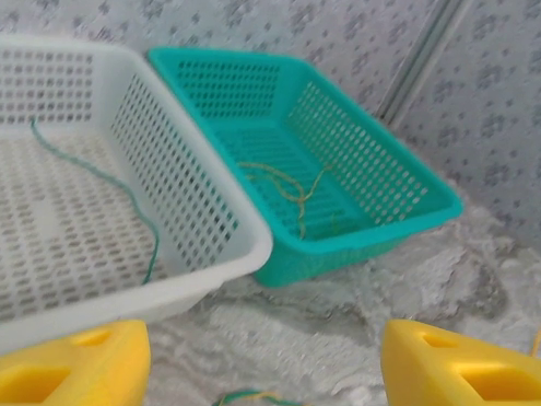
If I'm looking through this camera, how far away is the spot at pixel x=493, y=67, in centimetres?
74.2 cm
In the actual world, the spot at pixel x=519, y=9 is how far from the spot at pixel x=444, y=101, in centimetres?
19.2 cm
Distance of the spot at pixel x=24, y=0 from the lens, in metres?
0.416 m
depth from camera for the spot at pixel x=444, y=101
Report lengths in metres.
0.822 m
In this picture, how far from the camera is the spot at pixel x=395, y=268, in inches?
20.8 in
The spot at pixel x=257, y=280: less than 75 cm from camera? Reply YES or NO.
YES
